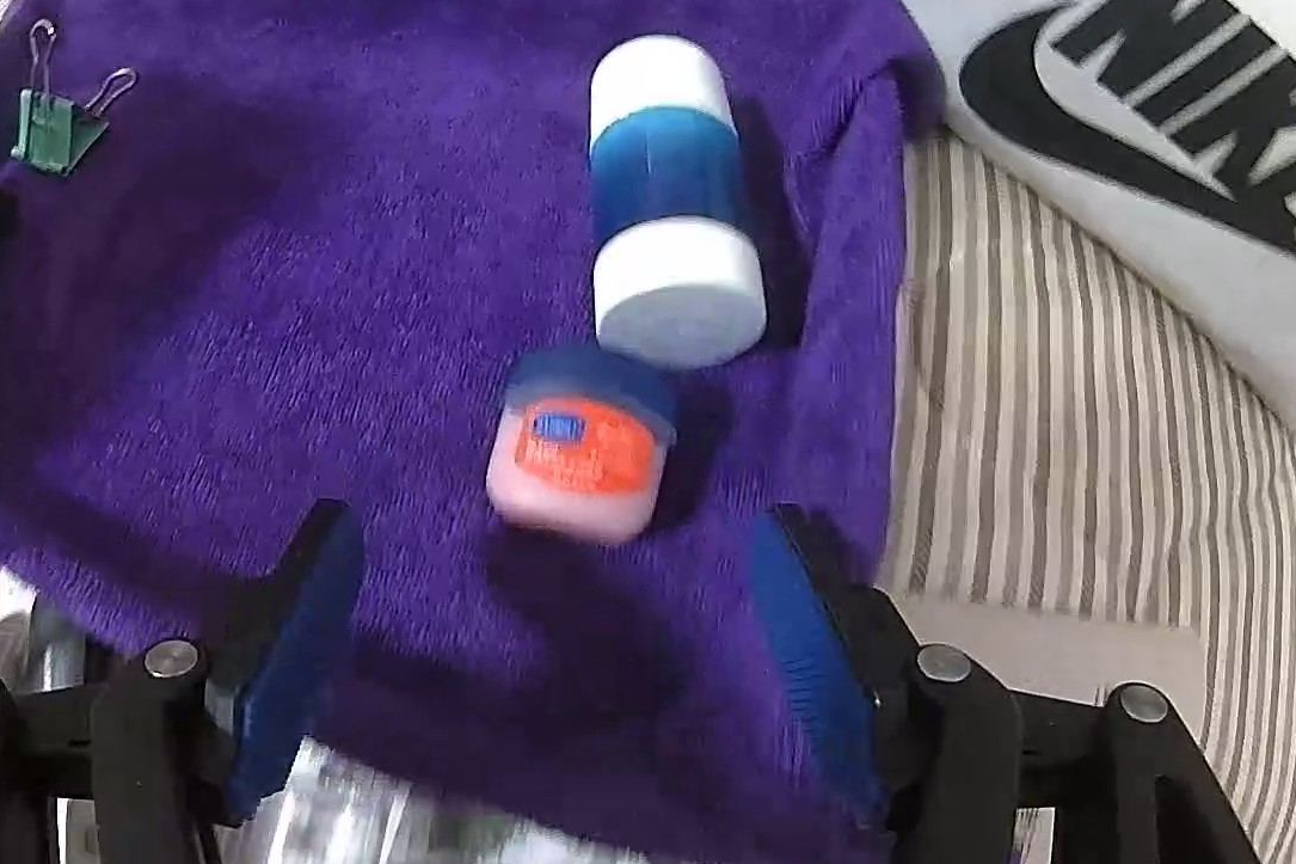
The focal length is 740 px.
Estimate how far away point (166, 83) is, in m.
0.23
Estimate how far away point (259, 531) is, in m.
0.15
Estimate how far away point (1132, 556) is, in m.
0.14
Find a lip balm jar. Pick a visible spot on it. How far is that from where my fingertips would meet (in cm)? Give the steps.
Where the fingertips would meet: pixel (566, 527), depth ≈ 12.9 cm
Lip balm jar: pixel (587, 432), depth ≈ 13.7 cm
Forward = object depth - fingertip depth = 13.7 - 12.9 = 0.8 cm
Right of the fingertips ≈ 0.4 cm
Down from the fingertips ≈ -1.6 cm
Straight-line distance = sqrt(forward^2 + right^2 + down^2) = sqrt(0.8^2 + 0.4^2 + (-1.6)^2) = 1.8 cm
